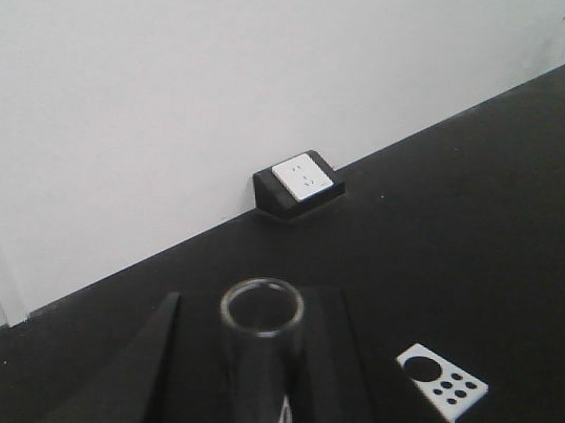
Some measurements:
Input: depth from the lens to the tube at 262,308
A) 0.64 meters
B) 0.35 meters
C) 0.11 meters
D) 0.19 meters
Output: C
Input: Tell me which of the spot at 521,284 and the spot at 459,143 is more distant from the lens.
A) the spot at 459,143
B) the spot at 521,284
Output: A
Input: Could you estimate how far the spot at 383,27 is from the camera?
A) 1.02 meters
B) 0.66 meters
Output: A
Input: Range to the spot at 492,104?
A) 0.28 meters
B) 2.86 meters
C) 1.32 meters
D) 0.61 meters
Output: C
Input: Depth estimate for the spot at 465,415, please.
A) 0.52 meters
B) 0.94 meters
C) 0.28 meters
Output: A
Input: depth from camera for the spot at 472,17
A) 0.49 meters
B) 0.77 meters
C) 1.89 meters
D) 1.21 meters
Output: D
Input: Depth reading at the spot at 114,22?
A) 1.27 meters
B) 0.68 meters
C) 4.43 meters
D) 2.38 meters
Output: B
